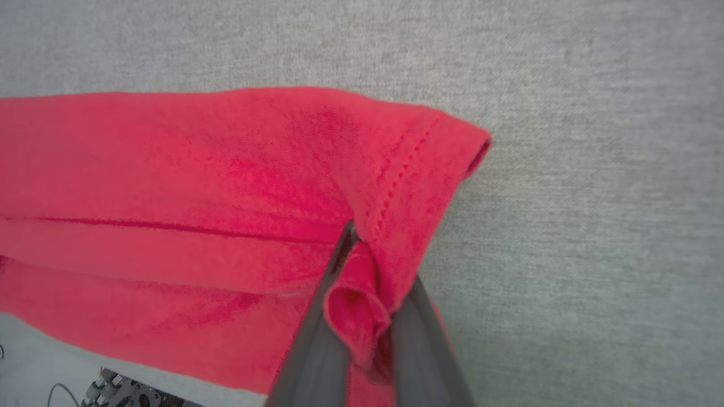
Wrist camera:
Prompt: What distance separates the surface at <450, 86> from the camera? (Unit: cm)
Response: 9.7 cm

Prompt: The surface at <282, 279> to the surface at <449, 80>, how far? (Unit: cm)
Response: 9.3 cm

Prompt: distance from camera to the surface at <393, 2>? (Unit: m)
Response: 0.100 m

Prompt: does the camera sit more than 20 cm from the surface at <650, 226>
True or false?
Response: false

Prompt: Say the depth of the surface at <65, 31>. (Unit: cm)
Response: 15.1 cm

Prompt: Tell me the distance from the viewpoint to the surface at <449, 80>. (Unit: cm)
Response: 9.7 cm

